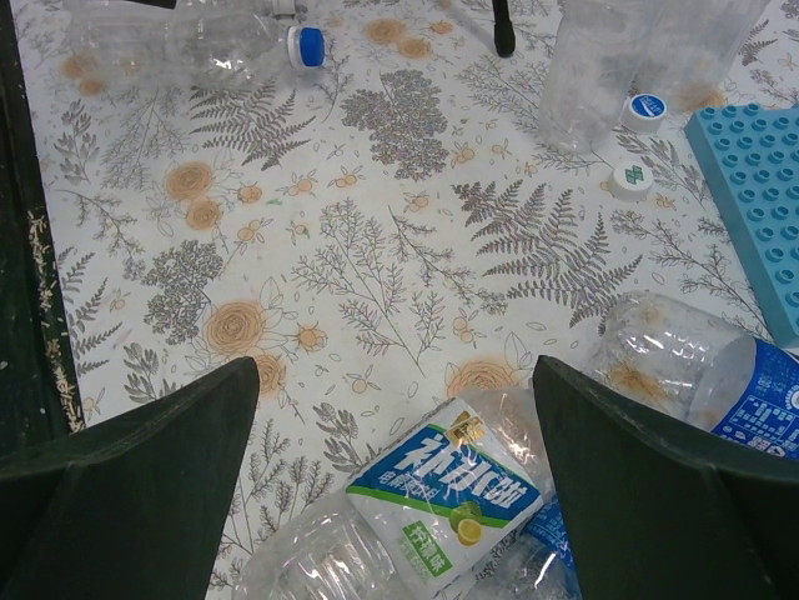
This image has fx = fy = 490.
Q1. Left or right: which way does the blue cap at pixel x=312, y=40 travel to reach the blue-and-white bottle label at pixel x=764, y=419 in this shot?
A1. right

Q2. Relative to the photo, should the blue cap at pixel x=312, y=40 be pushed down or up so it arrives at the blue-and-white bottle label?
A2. down

